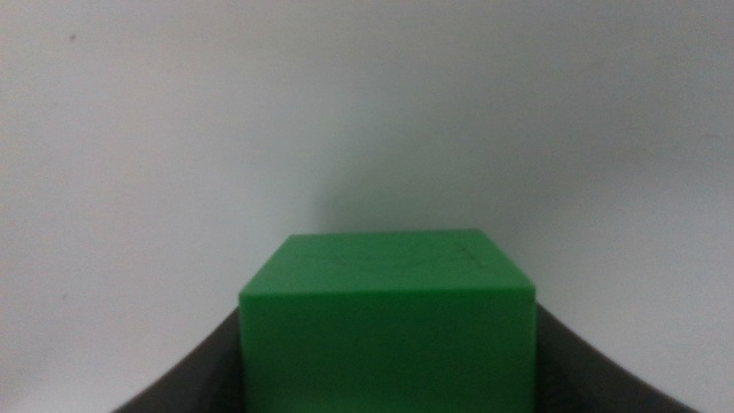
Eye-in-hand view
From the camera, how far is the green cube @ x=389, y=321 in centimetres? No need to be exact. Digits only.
9

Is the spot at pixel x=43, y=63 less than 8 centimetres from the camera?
no

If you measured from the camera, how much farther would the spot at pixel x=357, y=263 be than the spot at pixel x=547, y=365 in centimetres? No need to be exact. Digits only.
3

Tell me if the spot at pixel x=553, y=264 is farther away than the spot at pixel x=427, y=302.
yes

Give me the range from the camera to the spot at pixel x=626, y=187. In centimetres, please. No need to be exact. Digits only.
15

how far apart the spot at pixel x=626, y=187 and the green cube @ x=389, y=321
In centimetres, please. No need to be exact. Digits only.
10

